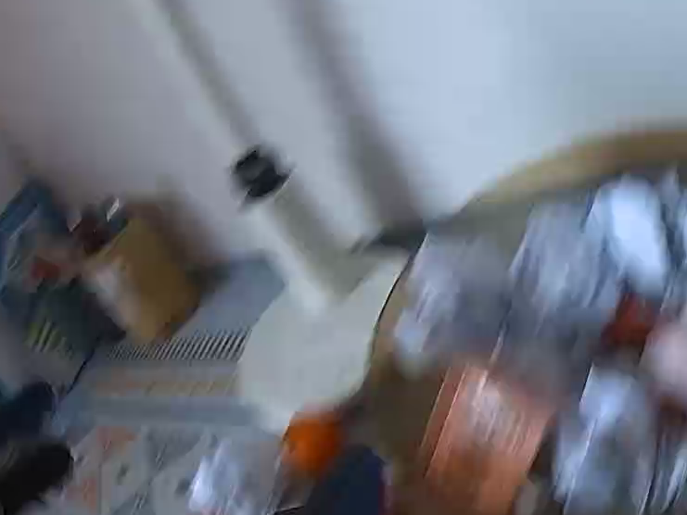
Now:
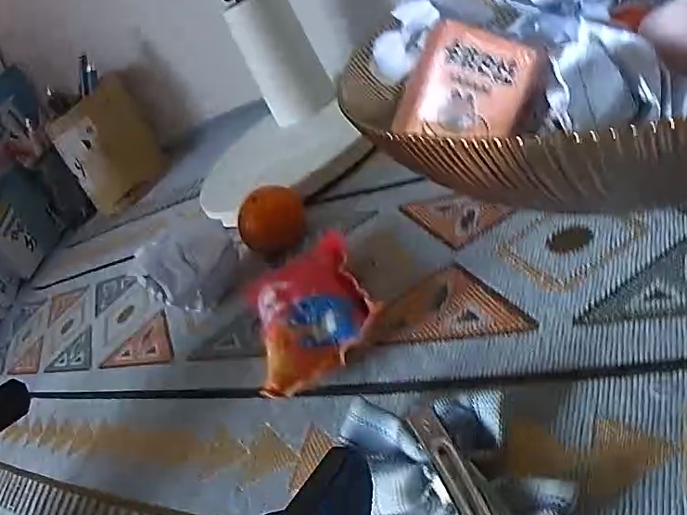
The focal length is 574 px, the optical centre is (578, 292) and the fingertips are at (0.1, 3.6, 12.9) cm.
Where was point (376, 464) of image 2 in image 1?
out of view
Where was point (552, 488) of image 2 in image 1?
out of view
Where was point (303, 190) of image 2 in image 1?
[340, 414]
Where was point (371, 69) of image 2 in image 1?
[393, 355]
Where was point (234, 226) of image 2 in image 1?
[278, 430]
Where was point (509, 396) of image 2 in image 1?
out of view
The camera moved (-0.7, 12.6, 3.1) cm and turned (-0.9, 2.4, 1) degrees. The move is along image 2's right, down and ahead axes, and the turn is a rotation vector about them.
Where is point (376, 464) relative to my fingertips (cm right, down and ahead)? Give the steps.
Same point in image 1: out of view, so can't triangulate
Depth: about 16.3 cm
Right of the camera: about -6.2 cm
Down from the camera: about 5.3 cm
Offset = (right, down, depth) - fingertips = (-6.2, 5.3, 16.3) - (0.1, 3.6, 12.9) = (-6.3, 1.7, 3.4) cm
Is that point where the fingertips would close? no
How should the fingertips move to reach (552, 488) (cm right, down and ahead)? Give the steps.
Same point in image 1: out of view, so can't triangulate
Depth: about 14.8 cm
Right of the camera: about -0.7 cm
Down from the camera: about 5.3 cm
Offset = (right, down, depth) - fingertips = (-0.7, 5.3, 14.8) - (0.1, 3.6, 12.9) = (-0.8, 1.7, 1.9) cm
Is that point where the fingertips would close? no
